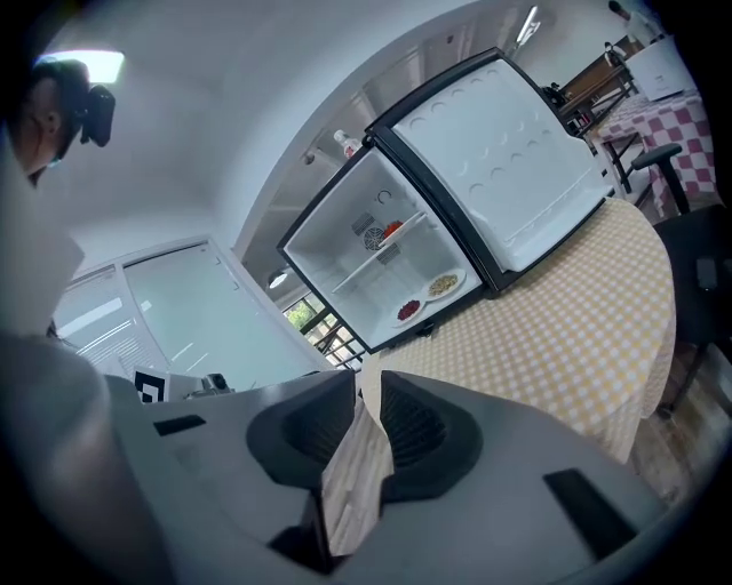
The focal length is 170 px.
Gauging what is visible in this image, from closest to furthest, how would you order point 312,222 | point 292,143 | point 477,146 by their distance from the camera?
point 477,146
point 312,222
point 292,143

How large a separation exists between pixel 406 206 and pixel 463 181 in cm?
28.7

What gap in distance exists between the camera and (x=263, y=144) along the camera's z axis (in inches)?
44.79

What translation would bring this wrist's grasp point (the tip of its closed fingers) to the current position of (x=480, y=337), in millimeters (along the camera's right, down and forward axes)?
(249, 55, 219)

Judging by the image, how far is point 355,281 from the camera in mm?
704

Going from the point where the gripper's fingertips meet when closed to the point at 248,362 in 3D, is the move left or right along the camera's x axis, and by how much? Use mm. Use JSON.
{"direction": "left", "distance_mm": 1030}

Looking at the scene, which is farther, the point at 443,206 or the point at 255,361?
the point at 255,361

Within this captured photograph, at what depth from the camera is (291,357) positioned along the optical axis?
5.144 ft

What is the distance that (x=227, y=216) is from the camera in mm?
1537

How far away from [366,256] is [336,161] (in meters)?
3.69

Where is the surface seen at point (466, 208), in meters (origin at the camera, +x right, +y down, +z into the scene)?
(0.191, -0.155, 0.294)

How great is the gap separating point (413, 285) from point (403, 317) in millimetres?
174

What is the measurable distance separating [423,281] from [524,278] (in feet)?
1.13

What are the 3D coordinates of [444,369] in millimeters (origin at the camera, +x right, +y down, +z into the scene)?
(164, 177, 334)

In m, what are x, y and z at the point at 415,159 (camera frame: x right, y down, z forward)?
(0.094, -0.255, 0.290)

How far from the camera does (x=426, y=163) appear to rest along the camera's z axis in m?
0.29

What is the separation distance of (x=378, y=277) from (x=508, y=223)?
48.0cm

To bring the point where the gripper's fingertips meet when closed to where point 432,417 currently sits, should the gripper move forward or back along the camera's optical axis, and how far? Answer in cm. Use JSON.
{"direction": "back", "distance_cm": 4.8}

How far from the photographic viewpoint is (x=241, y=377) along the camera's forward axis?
115.2cm

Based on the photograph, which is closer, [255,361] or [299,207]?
[255,361]

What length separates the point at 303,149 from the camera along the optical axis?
1.24 meters

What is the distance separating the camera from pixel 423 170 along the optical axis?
0.965 ft

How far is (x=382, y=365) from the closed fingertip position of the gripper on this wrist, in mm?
474

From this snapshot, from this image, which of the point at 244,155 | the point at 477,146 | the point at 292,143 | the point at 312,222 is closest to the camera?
the point at 477,146

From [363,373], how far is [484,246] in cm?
54.3

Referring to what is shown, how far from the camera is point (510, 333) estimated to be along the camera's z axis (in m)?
0.27

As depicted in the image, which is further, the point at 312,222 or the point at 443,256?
the point at 443,256
